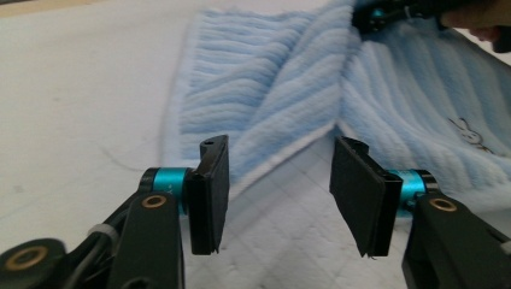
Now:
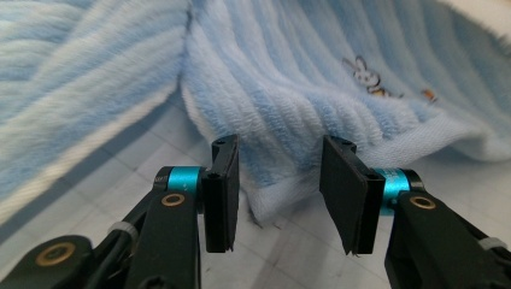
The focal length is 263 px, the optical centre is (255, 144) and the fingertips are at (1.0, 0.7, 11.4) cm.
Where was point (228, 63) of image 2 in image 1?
[376, 109]
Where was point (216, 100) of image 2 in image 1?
[373, 133]
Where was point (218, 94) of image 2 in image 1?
[374, 129]
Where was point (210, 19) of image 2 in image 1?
[355, 77]
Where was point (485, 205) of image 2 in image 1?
out of view
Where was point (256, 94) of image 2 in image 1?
[404, 134]
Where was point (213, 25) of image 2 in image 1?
[359, 82]
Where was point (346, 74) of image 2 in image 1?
[452, 130]
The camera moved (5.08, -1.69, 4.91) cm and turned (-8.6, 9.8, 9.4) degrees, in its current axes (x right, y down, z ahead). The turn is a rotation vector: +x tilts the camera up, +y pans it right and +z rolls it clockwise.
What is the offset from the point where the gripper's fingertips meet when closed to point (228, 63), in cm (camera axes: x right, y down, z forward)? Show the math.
Same point in image 1: (376, 109)
Lens distortion: small
Corrected for the turn = (376, 109) rotated by (8.6, -9.8, -9.4) degrees = (318, 56)
Parallax in x = 318 - 228 = 90 px
Pixels from centre = 318 - 255 = 63 px
Depth = (focal length · move right - pixels from centre · move ahead) / parallax = (263 · 5.08 - 63 · 4.91) / 90 = (1336.04 - 309.33) / 90 = 1026.71 / 90 = 11.4 cm
Right of the camera = (x - centre x) · depth / focal length = (228 - 255) · 11.4 / 263 = -1.2 cm
Down from the camera = (y - centre y) · depth / focal length = (63 - 144) · 11.4 / 263 = -3.5 cm
From the fingertips = (right, down, depth) - fingertips = (-1.2, -3.5, 11.4) - (1.0, 0.7, 11.4) = (-2.2, -4.2, 0.0) cm
Would the fingertips close on that exact spot? no
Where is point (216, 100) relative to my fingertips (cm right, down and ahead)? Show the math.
Same point in image 1: (373, 133)
Lens distortion: small
Corrected for the turn = (373, 133) rotated by (8.6, -9.8, -9.4) degrees = (318, 80)
Parallax in x = 318 - 216 = 102 px
Pixels from centre = 318 - 255 = 63 px
Depth = (focal length · move right - pixels from centre · move ahead) / parallax = (263 · 5.08 - 63 · 4.91) / 102 = (1336.04 - 309.33) / 102 = 1026.71 / 102 = 10.1 cm
Right of the camera = (x - centre x) · depth / focal length = (216 - 255) · 10.1 / 263 = -1.5 cm
Down from the camera = (y - centre y) · depth / focal length = (100 - 144) · 10.1 / 263 = -1.7 cm
From the fingertips = (right, down, depth) - fingertips = (-1.5, -1.7, 10.1) - (1.0, 0.7, 11.4) = (-2.5, -2.4, -1.3) cm
Would the fingertips close on that exact spot? no
